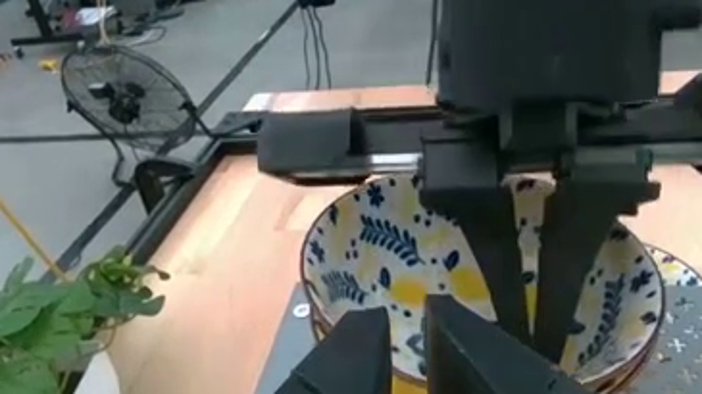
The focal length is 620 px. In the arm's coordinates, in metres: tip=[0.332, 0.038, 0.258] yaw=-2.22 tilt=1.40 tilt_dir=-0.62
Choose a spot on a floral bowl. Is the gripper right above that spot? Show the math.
Floral bowl: at (381, 248)
Spot straight below the gripper: below the image
Error right in the image: about -0.004 m
Error up in the image: about 0.125 m
Image right, in the arm's axes = (cos(yaw), sin(yaw)) = (cos(-2.22), sin(-2.22)) = (-0.605, -0.797)
Image up, in the arm's axes = (-sin(yaw), cos(yaw)) = (0.797, -0.605)
Move = error right * image right + error up * image up = -0.004 * (-0.605, -0.797) + 0.125 * (0.797, -0.605) = (0.102, -0.072) m
Goal = tip + move = (0.332, 0.038) + (0.102, -0.072) = (0.434, -0.034) m
Distance to move = sqrt(0.102^2 + (-0.072)^2) = 0.125 m
Lined up (within 0.02 m)? 0.125 >= 0.02, so no
